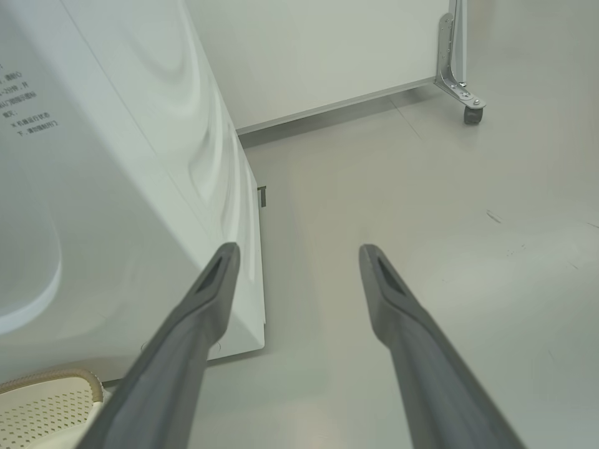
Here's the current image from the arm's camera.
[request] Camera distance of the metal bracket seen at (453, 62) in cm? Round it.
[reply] 80 cm
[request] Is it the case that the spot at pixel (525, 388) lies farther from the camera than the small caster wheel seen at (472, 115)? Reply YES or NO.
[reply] NO
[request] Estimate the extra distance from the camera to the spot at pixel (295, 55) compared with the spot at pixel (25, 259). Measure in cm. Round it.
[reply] 43 cm
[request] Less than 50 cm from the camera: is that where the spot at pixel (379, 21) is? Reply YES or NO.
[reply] NO
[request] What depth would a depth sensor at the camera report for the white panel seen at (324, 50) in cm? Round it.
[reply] 71 cm
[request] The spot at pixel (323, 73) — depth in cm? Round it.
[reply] 74 cm
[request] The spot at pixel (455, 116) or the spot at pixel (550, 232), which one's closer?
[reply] the spot at pixel (550, 232)
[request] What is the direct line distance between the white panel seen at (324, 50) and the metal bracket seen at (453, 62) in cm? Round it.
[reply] 35 cm
